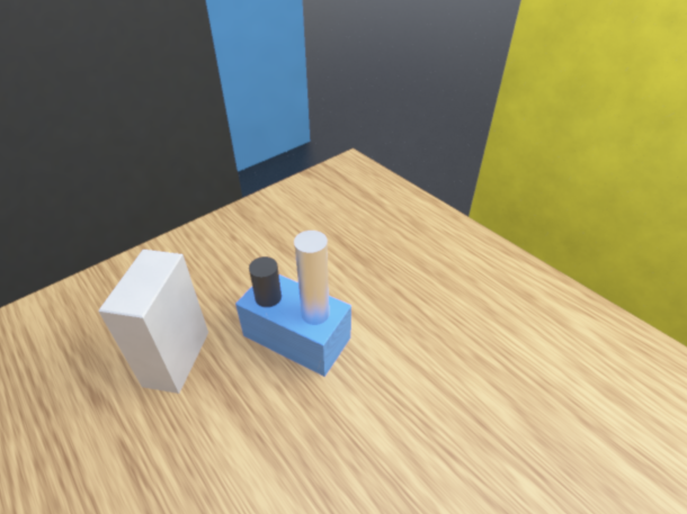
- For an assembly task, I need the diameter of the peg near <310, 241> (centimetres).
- 2 centimeters
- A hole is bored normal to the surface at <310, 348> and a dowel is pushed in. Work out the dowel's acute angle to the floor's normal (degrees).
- 90°
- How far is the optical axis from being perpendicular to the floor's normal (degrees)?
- 44°
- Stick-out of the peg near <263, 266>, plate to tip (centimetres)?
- 3 centimeters
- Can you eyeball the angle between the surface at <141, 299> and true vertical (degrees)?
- 90°
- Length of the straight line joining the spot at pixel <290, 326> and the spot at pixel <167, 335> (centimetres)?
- 7 centimeters
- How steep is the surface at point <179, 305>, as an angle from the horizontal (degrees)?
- 90°
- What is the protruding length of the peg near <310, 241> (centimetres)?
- 6 centimeters
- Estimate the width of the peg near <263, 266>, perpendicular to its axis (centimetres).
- 2 centimeters
